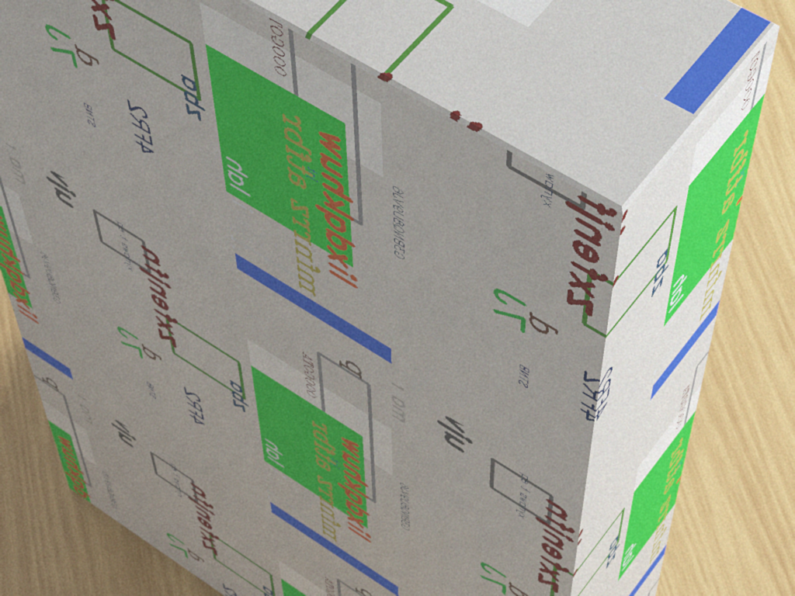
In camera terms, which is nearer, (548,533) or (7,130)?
(548,533)

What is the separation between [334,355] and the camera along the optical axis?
1.485 feet

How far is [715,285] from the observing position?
16.81 inches

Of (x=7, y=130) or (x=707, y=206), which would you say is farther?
(x=7, y=130)

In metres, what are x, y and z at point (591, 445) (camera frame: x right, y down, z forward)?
(0.040, 0.031, 0.405)

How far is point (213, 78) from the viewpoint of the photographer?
1.299 feet

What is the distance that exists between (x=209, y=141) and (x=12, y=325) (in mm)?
296

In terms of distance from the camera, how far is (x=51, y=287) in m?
0.54

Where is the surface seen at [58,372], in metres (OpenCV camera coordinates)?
(-0.101, 0.022, 0.580)

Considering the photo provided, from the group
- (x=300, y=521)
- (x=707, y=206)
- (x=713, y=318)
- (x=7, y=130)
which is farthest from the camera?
(x=300, y=521)

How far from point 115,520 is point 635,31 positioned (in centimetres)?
34.1

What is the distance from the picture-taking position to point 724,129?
1.207 ft

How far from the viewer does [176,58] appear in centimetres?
40.0

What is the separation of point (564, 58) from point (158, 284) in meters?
0.16

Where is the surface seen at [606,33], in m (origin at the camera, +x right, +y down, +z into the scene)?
(0.039, -0.049, 0.362)

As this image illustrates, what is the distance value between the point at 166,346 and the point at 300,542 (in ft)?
0.25

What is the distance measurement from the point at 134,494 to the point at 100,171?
18.1 cm

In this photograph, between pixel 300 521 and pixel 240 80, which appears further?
pixel 300 521

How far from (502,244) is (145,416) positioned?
8.45 inches

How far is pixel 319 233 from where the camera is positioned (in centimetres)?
41.4

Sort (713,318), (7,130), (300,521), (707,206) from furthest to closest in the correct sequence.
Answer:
(300,521), (7,130), (713,318), (707,206)

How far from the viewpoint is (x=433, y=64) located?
1.175 ft

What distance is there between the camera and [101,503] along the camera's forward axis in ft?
2.12
